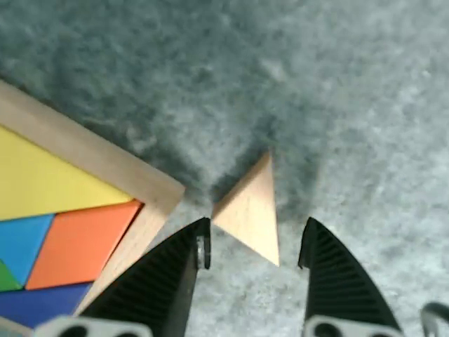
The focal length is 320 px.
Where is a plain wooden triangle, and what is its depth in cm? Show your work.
Location: (249, 206)
Opposite edges: (213, 213), (275, 208)
Span in the image = √((275 − 213)² + (213 − 208)²) = 62 px
True span ≈ 2.4 cm
Depth = focal length × true span ÷ span in the image = 320 × 2.4 ÷ 62 = 12.4 cm
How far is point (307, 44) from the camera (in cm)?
9.6
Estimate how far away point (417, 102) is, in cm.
10.3
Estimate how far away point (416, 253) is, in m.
0.132
